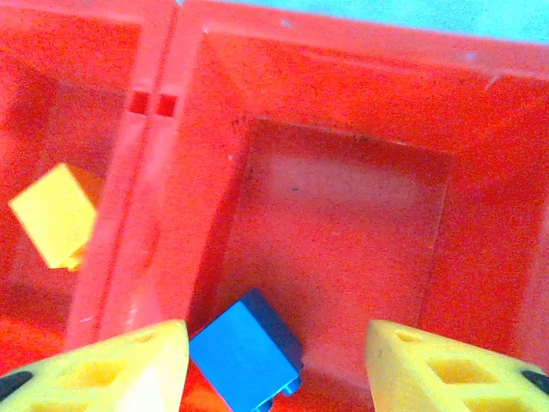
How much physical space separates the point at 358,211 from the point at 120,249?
107mm

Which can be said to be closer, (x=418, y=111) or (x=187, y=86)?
(x=187, y=86)

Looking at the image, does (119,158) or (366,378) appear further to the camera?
(366,378)

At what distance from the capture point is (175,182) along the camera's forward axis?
0.10 meters

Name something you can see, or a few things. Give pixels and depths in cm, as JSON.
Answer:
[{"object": "blue brick", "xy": [244, 355], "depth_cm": 13.6}, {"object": "red tray", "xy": [172, 172], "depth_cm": 10.3}, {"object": "yellow brick", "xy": [54, 215], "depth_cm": 15.4}]

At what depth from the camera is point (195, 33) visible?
0.10 meters

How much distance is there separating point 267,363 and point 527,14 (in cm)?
20.1

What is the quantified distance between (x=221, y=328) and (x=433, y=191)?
0.374 ft

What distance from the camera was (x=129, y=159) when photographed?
102 mm

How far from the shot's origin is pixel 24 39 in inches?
5.54

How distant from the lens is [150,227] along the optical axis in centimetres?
9.9

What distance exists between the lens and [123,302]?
3.88 inches

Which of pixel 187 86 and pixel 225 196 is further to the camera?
pixel 225 196

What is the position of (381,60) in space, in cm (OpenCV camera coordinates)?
(3.0, -4.2, 9.4)

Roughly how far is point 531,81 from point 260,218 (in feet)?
0.39

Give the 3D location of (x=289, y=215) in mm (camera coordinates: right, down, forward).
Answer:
(7, 3, 168)

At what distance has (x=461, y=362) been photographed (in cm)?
7.0

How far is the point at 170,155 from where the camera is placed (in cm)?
10.0
